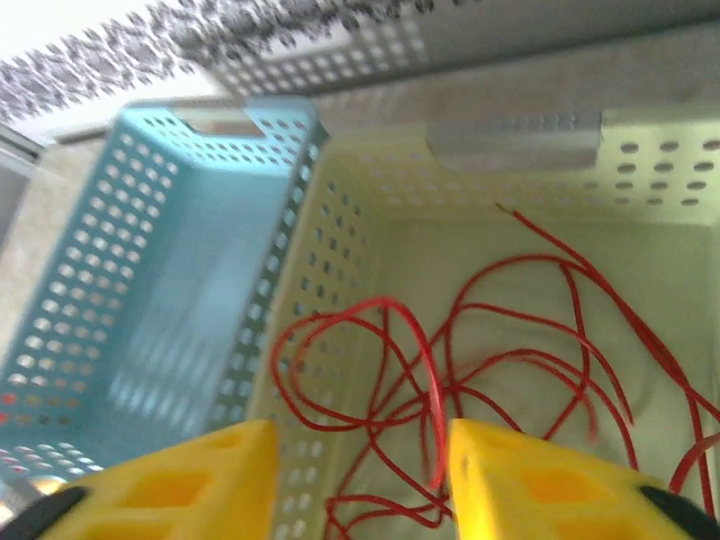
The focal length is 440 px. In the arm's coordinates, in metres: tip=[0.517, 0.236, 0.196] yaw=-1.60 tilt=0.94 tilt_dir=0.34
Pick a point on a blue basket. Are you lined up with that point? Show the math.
Blue basket: at (131, 360)
Spot straight below the gripper: (504, 451)
Offset right in the image ≈ -0.303 m
Offset up in the image ≈ 0.077 m
Image right, in the arm's axes = (cos(yaw), sin(yaw)) = (cos(-1.60), sin(-1.60)) = (-0.029, -1.000)
Image up, in the arm's axes = (-sin(yaw), cos(yaw)) = (1.000, -0.029)
Move = offset right × image right + offset up × image up = -0.303 × (-0.029, -1.000) + 0.077 × (1.000, -0.029) = (0.086, 0.301) m
Goal = tip + move = (0.517, 0.236) + (0.086, 0.301) = (0.603, 0.537) m
Distance to move = √(0.086² + 0.301²) = 0.313 m
Lined up (within 0.02 m)? 0.313 ≥ 0.02, so no
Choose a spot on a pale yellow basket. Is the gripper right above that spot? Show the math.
Pale yellow basket: at (396, 224)
Spot straight below the gripper: (504, 451)
Offset right in the image ≈ -0.050 m
Offset up in the image ≈ 0.145 m
Image right, in the arm's axes = (cos(yaw), sin(yaw)) = (cos(-1.60), sin(-1.60)) = (-0.029, -1.000)
Image up, in the arm's axes = (-sin(yaw), cos(yaw)) = (1.000, -0.029)
Move = offset right × image right + offset up × image up = -0.050 × (-0.029, -1.000) + 0.145 × (1.000, -0.029) = (0.146, 0.046) m
Goal = tip + move = (0.517, 0.236) + (0.146, 0.046) = (0.663, 0.282) m
Distance to move = √(0.146² + 0.046²) = 0.153 m
Lined up (within 0.02 m)? 0.153 ≥ 0.02, so no
